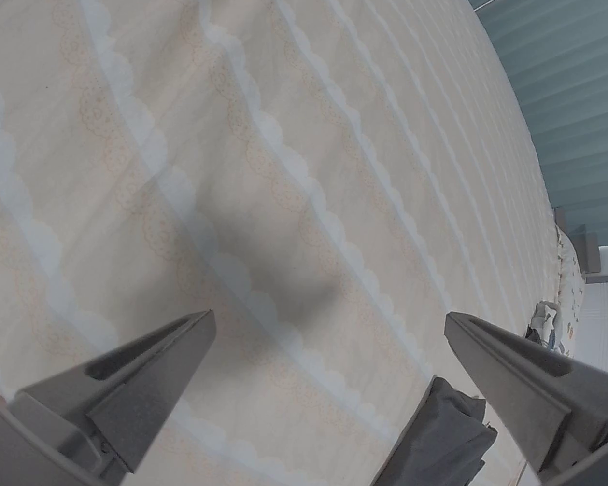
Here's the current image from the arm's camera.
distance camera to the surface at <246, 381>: 14 centimeters
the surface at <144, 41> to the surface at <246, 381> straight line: 21 centimeters
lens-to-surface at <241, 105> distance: 14 centimeters
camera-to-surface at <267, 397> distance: 15 centimeters
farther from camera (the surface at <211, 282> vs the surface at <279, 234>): the surface at <279, 234>
